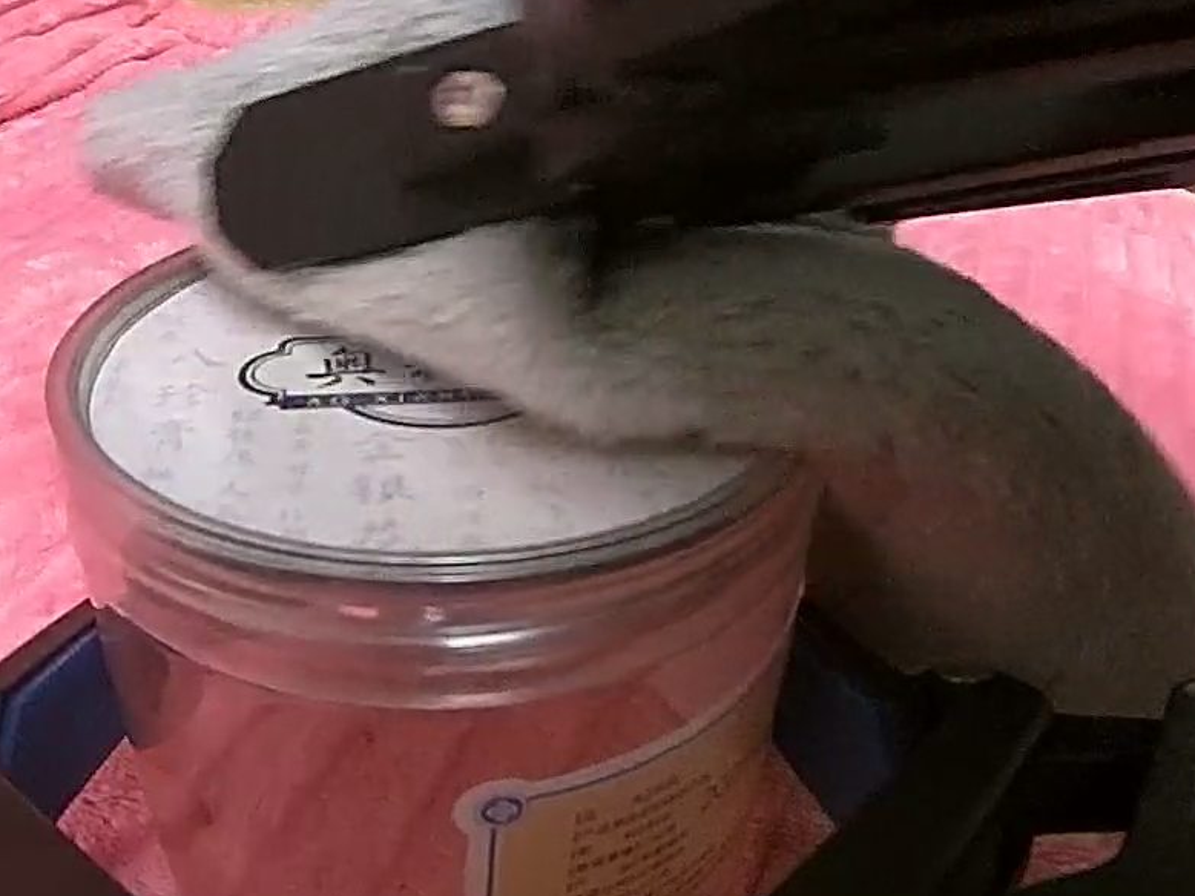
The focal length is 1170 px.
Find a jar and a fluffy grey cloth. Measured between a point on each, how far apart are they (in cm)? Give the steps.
Jar: at (439, 665), depth ~ 9.5 cm
Fluffy grey cloth: at (1002, 520), depth ~ 9.9 cm
Difference across the image ~ 5.3 cm
Depth difference = 9.9 - 9.5 = 0.4 cm
Straight-line distance = sqrt(difference across the image**2 + depth difference**2) = sqrt(5.3**2 + 0.4**2) = 5.3 cm
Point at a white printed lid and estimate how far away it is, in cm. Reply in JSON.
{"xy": [329, 450], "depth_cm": 10.6}
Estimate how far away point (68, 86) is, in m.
0.499
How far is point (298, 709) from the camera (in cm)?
9.9
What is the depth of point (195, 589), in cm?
9.9
